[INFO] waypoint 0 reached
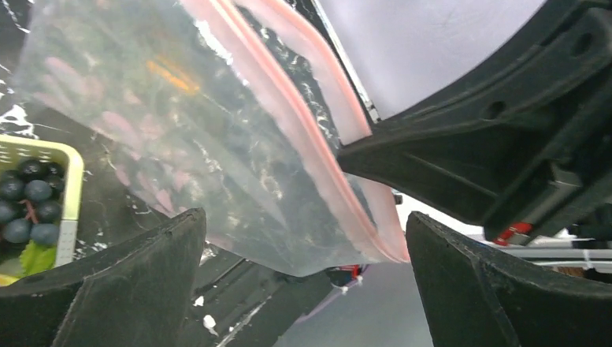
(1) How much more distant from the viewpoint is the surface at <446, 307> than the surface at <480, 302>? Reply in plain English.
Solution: How much farther the surface at <446, 307> is than the surface at <480, 302> from the camera: 2.0cm.
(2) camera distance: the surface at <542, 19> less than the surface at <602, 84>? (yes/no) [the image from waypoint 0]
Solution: No
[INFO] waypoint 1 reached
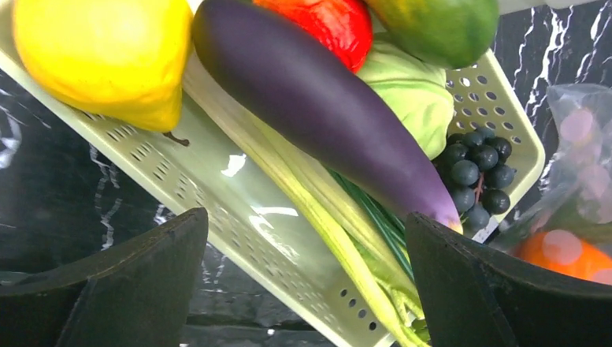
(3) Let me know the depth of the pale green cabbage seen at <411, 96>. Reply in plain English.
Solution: The picture puts the pale green cabbage seen at <411, 96> at a depth of 20.3cm.
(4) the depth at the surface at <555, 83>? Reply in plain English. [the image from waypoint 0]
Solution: The surface at <555, 83> is at a depth of 11.3cm.
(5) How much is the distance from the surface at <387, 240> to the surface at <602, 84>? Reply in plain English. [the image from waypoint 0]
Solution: The direct distance between the surface at <387, 240> and the surface at <602, 84> works out to 12.6cm.
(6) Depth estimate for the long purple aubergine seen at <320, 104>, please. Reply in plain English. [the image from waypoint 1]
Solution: The z-distance from the camera to the long purple aubergine seen at <320, 104> is 15.1cm.
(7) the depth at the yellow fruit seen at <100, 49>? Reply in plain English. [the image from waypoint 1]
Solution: Along the camera's viewing axis, the yellow fruit seen at <100, 49> is 13.3cm out.
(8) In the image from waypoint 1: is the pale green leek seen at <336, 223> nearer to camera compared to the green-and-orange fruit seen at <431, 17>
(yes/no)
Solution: No
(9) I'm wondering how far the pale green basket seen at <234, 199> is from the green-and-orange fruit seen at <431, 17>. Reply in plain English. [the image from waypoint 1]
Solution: Between the green-and-orange fruit seen at <431, 17> and the pale green basket seen at <234, 199>, the distance is 18.2cm.
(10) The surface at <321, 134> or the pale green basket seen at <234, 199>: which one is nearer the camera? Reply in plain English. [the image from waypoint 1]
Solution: When the surface at <321, 134> and the pale green basket seen at <234, 199> are compared by distance to the camera, the closer is the surface at <321, 134>.
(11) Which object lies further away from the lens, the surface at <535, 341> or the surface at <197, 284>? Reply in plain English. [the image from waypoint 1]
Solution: Between the surface at <535, 341> and the surface at <197, 284>, the object deeper in the scene is the surface at <197, 284>.
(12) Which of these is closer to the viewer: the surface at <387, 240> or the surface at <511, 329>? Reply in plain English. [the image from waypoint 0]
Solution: Comparing the surface at <387, 240> and the surface at <511, 329>, the smaller distance from the camera belongs to the surface at <511, 329>.
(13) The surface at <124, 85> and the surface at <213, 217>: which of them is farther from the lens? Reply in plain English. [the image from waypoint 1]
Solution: Comparing the surface at <213, 217> and the surface at <124, 85>, the more distant object is the surface at <213, 217>.
